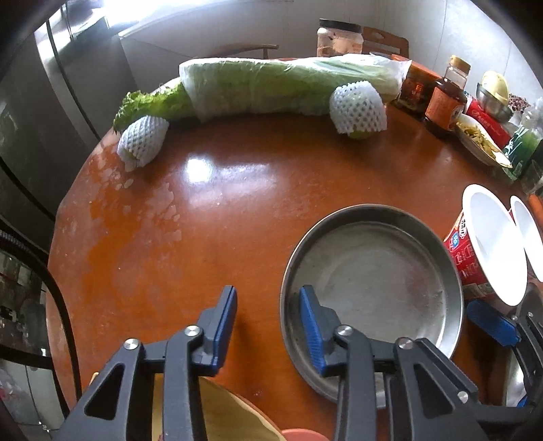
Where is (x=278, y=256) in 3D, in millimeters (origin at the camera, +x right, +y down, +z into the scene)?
(6, 13, 147)

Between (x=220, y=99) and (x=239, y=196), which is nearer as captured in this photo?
(x=239, y=196)

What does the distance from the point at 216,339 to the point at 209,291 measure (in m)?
0.07

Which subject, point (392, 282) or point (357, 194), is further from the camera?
point (357, 194)

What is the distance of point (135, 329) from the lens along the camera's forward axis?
0.12 metres

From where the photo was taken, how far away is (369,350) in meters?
0.06

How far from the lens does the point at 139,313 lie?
5.08 inches

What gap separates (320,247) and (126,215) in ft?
0.60

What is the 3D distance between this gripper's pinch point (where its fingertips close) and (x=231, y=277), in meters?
0.03

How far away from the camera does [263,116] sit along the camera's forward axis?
23.6cm

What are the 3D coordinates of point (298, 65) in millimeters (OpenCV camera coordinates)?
(31, -186, 168)

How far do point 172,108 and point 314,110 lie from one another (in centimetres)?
17.3

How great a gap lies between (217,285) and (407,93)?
391 mm

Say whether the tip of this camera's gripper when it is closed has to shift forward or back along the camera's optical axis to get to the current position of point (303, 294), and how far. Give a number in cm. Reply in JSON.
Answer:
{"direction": "back", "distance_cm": 2.4}

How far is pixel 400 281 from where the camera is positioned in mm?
130

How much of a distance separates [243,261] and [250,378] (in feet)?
0.27

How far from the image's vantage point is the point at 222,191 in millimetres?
178

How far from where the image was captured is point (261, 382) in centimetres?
10.7

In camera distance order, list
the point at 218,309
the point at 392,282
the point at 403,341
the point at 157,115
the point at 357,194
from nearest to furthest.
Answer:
1. the point at 403,341
2. the point at 218,309
3. the point at 392,282
4. the point at 357,194
5. the point at 157,115

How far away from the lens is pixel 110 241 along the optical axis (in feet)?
0.53

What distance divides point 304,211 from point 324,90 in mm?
148

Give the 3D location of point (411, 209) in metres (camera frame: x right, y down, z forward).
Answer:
(0.133, -0.026, 0.162)

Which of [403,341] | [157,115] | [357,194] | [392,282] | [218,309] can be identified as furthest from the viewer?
[157,115]

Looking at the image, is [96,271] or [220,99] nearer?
[96,271]

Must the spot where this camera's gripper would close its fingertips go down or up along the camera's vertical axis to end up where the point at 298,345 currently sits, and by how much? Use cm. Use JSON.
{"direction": "down", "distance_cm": 3.0}

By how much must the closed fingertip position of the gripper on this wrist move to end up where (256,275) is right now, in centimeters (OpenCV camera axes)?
(-0.9, -0.8, 1.1)

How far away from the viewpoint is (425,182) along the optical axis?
17.8cm
